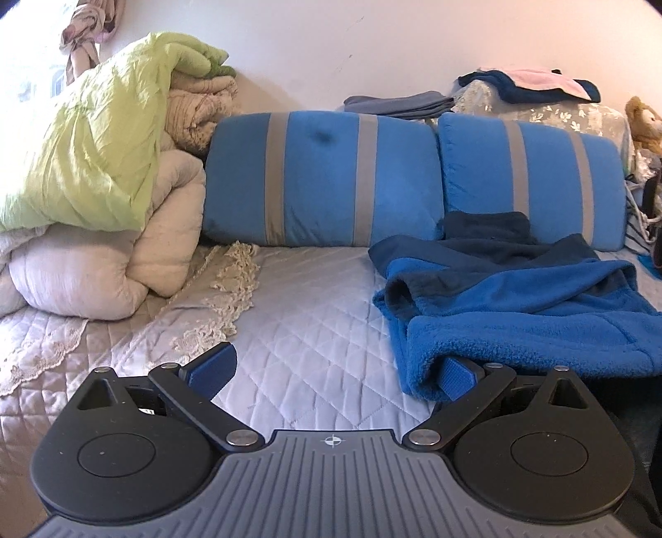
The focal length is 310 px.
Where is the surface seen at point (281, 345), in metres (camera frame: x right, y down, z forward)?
(-0.060, 0.087, 0.371)

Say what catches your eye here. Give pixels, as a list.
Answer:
- blue fleece garment [538,315]

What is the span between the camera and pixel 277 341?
14.98 inches

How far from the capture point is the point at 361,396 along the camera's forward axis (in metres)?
0.28

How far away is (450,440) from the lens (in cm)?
5.8

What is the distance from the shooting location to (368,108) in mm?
695

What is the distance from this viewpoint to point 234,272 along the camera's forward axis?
56.6 centimetres

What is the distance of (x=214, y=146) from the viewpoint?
2.050 ft

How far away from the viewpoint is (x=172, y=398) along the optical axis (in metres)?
0.07

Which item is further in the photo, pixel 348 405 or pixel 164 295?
pixel 164 295

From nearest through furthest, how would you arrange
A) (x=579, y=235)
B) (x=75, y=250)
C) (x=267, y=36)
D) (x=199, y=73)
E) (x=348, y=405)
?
1. (x=348, y=405)
2. (x=75, y=250)
3. (x=579, y=235)
4. (x=199, y=73)
5. (x=267, y=36)

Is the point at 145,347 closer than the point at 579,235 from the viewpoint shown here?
Yes

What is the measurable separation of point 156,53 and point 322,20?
1.801ft

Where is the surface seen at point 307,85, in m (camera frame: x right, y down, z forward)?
(-0.072, -0.572, 0.800)

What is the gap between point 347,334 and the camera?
0.39 metres

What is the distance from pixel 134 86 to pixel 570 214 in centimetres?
89.6

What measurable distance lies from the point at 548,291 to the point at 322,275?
0.38m

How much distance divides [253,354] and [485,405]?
323 mm
